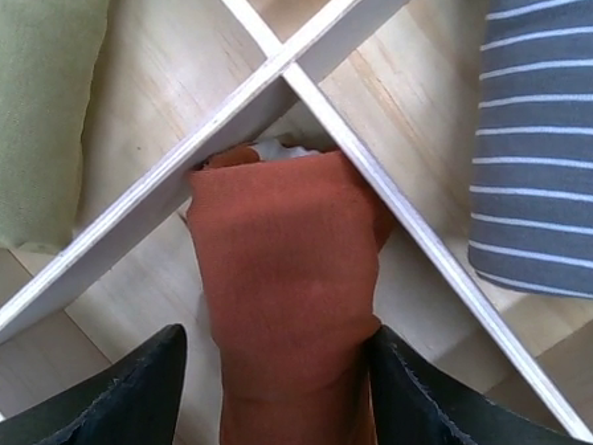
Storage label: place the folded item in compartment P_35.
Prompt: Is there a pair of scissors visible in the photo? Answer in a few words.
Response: No, there isn't

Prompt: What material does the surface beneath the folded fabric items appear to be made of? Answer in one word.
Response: Wood

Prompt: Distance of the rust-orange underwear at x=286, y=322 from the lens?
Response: about 11.9 centimeters

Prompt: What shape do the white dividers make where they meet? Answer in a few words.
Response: A cross, or X shape

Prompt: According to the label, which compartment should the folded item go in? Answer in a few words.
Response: Compartment P_35

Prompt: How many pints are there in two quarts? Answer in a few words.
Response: Four pints

